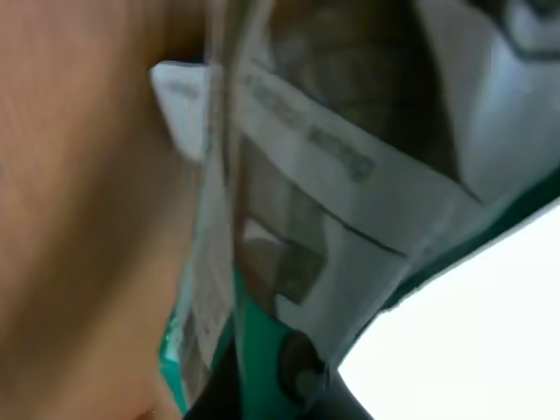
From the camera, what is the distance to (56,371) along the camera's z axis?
0.333 meters

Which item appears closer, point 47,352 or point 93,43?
point 93,43

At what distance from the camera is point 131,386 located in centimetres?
43.1

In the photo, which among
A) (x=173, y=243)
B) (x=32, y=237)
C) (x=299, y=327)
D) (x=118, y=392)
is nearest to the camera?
(x=299, y=327)

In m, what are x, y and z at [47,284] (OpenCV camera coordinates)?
(-0.183, 0.058, 0.288)

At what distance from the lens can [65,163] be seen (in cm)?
25.8

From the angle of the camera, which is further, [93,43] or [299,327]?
[93,43]

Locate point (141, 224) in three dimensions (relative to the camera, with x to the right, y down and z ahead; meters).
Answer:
(-0.125, 0.013, 0.337)

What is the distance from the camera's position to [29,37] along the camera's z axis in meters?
0.210

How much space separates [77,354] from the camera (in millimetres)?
344

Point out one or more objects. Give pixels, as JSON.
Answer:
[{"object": "green packet", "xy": [303, 198]}]

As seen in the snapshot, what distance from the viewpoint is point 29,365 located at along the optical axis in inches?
12.11

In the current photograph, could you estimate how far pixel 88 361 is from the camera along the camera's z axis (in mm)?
359

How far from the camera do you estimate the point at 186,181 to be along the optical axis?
35.7 cm

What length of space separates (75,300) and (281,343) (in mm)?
309

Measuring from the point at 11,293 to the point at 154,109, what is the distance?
17.4 centimetres

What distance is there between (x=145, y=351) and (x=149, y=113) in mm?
276
